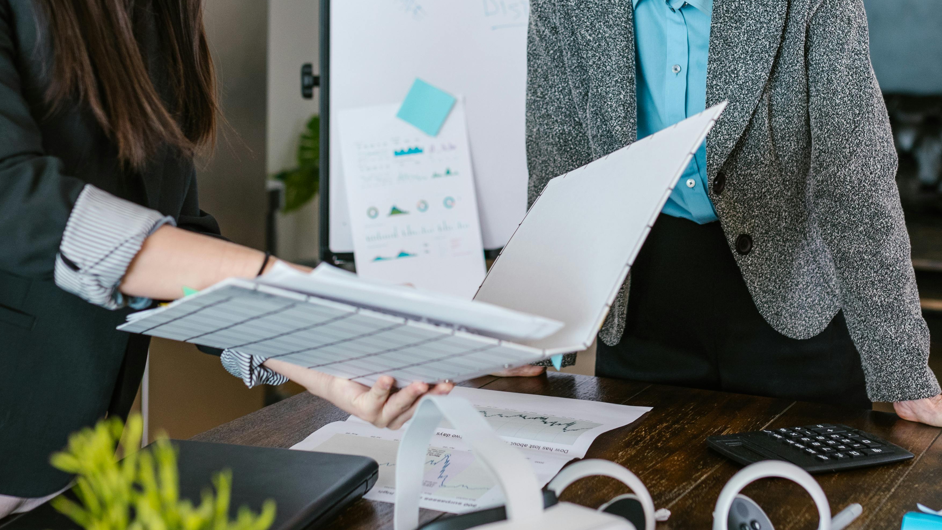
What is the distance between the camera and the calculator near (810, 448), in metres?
1.594 metres
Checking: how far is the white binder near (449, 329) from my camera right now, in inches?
48.1 inches
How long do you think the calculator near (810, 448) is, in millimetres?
182 millimetres
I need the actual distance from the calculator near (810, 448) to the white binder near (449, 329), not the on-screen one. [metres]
0.512 metres
